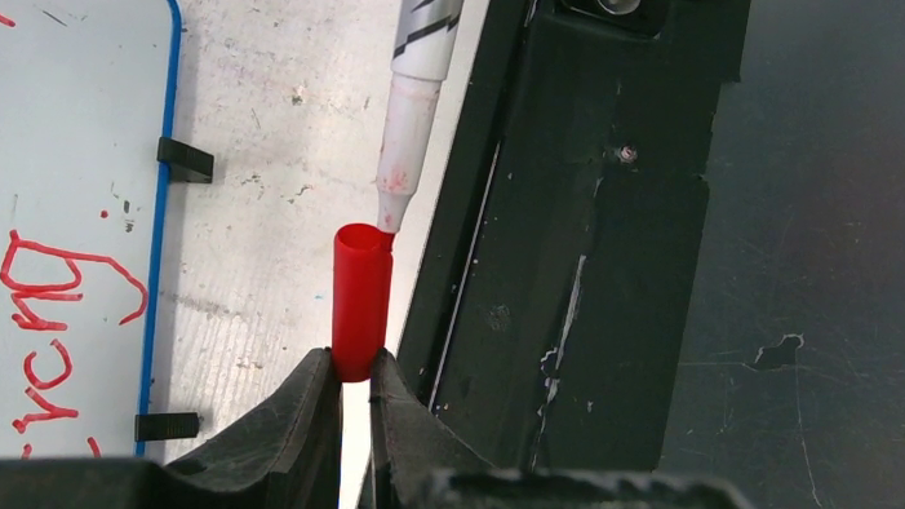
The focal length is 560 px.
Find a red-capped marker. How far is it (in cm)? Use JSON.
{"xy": [362, 243], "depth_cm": 11.8}
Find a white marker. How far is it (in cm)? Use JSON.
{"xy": [426, 20], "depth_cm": 8.8}
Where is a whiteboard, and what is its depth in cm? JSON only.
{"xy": [0, 82], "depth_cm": 23.1}
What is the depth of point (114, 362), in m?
0.268
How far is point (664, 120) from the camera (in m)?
0.347
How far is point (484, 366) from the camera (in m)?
0.321
